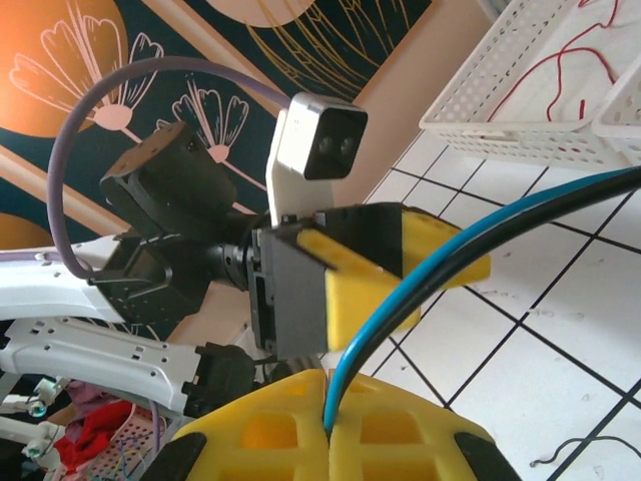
The surface at 350,314 and the surface at 147,273 sit about 180 millimetres from each other.
Looking through the camera, the surface at 297,438 is about 63 millimetres away.
Going straight from the surface at 637,293 to the surface at 83,466 covers 917 millimetres.
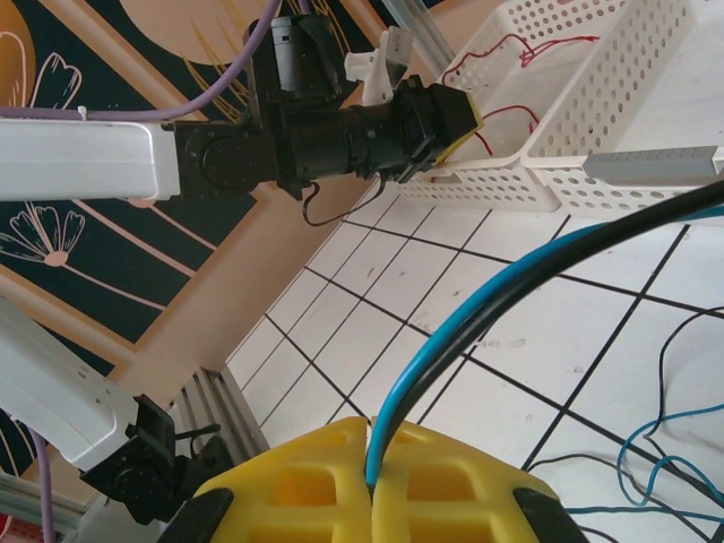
The surface at 675,309 and the surface at 675,481 sit about 112 millimetres from each other.
Looking through the camera, the surface at 675,309 is about 293 millimetres away.
Going straight from the surface at 325,275 to the surface at 544,51 covers 452 millimetres.
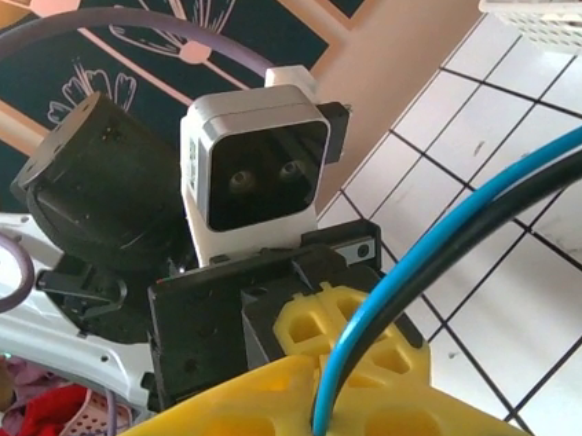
The surface at 346,231 and the surface at 281,286 sit about 49 millimetres from each other.
Looking through the camera, the surface at 171,396 is about 202 millimetres away.
Going straight from the surface at 428,209 to the surface at 403,7 covers 323 millimetres.
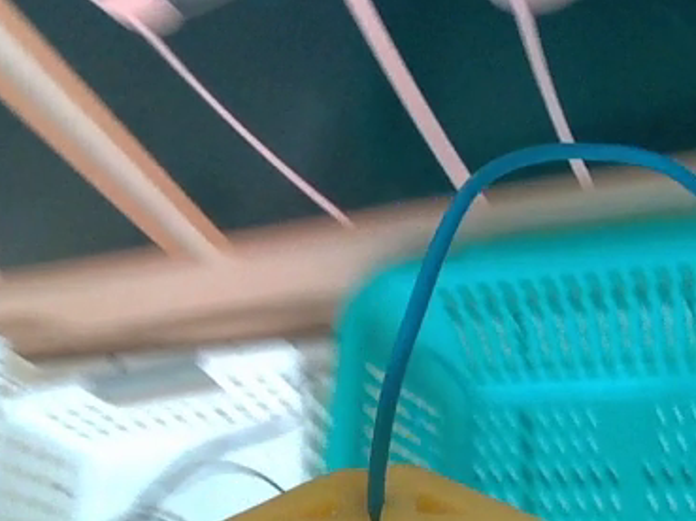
The surface at 329,512 and the surface at 255,2 sit about 239 millimetres from each other.
Looking through the camera, the surface at 297,370 is about 429 millimetres away.
Going straight from the surface at 297,370 to the surface at 434,50 covers 208 millimetres.
